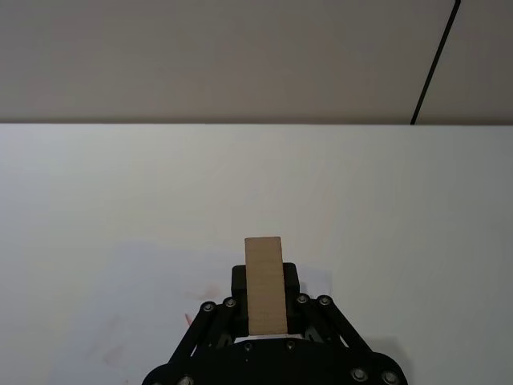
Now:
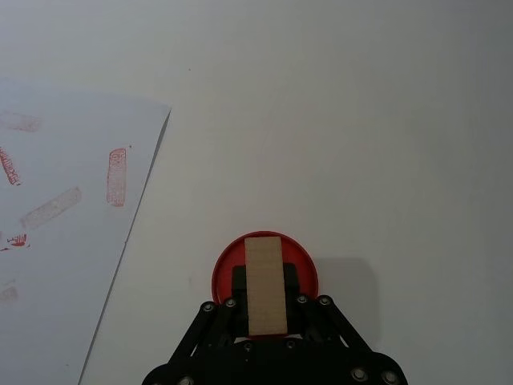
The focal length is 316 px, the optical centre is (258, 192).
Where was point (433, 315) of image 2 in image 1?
out of view
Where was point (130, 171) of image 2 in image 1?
hidden
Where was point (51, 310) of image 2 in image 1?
out of view
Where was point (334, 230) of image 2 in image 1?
out of view
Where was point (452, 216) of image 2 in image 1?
out of view
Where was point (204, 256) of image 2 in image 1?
out of view
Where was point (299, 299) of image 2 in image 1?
on the gripper
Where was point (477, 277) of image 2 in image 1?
out of view
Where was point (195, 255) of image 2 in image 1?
out of view
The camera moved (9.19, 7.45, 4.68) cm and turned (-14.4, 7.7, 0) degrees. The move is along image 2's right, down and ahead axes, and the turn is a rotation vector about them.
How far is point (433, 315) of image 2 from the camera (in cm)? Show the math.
Match in image 1: out of view, so can't triangulate
Depth ~ 21.0 cm
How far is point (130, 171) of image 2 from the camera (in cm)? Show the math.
Match in image 1: hidden, so can't triangulate
Depth ~ 23.3 cm
